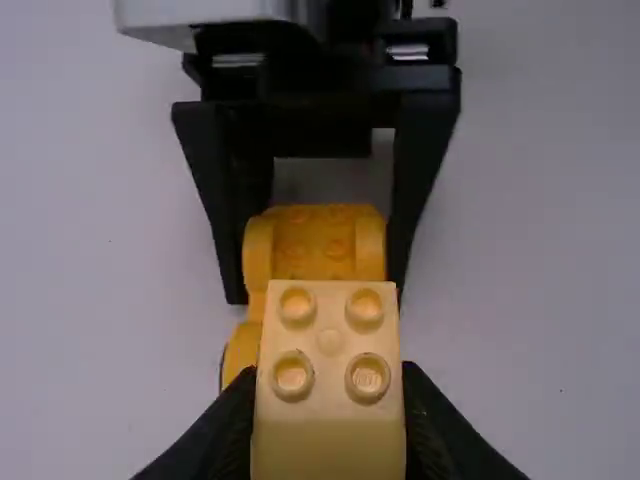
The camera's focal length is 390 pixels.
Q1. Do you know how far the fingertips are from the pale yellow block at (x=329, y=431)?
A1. Right now, the pale yellow block at (x=329, y=431) is 1.6 cm from the gripper tips.

